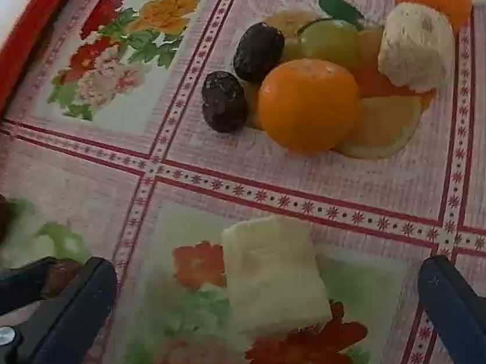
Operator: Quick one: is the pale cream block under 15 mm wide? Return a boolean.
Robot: false
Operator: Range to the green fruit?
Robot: around 132 mm
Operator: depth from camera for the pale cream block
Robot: around 101 mm
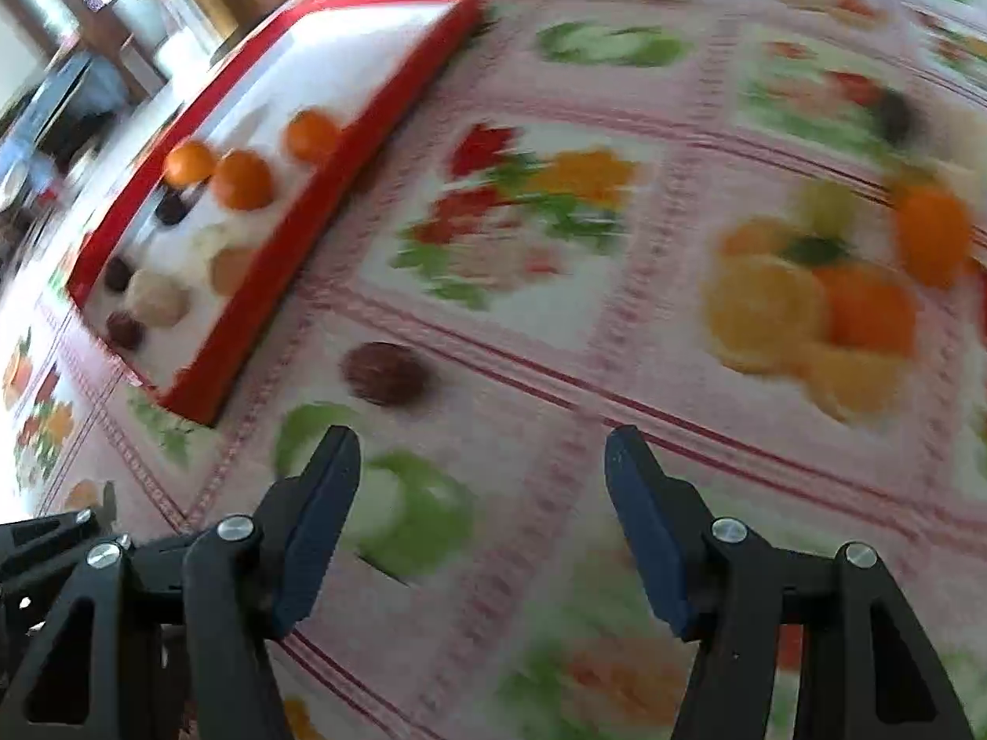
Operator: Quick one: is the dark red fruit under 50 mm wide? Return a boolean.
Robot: true
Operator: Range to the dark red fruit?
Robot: around 158 mm
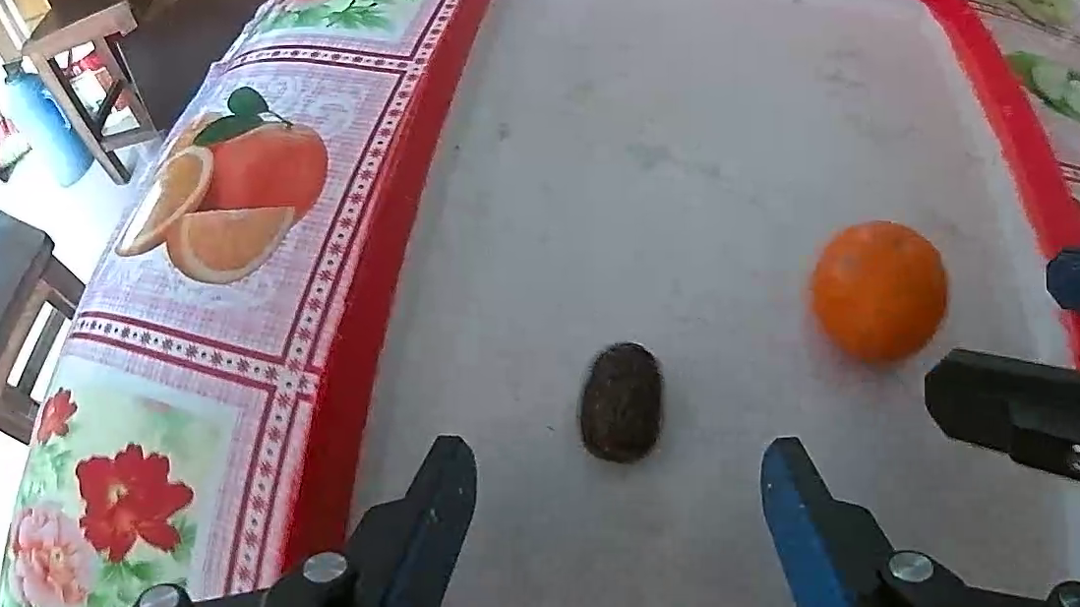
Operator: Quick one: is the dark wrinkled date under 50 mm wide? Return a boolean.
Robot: true
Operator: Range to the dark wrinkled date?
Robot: around 131 mm
